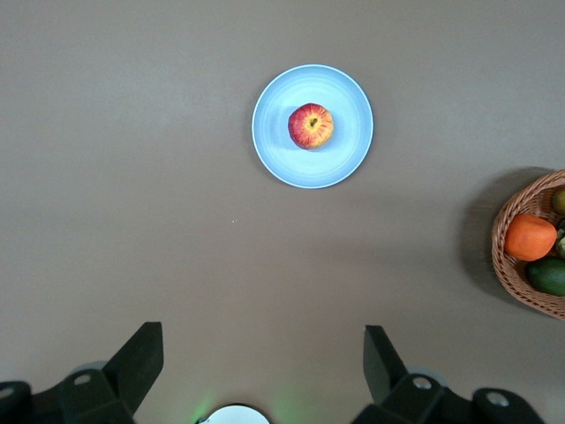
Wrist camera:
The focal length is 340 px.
What width must the gripper clear to close on the apple at 311,123?
[A] 4.9 inches
[B] 9.1 inches
[C] 2.7 inches
C
width of the blue plate at 320,84?
[A] 35.4 inches
[B] 7.8 inches
[C] 16.6 inches
[D] 75.6 inches
B
How far does the camera sit from the basket at 532,200?
[A] 6.2 inches
[B] 23.0 inches
[C] 3.2 inches
[D] 11.9 inches
B
Where along the depth axis is the blue plate at 320,84, counting from the camera?
[A] 10.0 inches
[B] 48.3 inches
[C] 22.0 inches
C
The apple at 311,123 is how far from the camera?
[A] 20.2 inches
[B] 10.8 inches
[C] 5.8 inches
[D] 3.1 inches
A
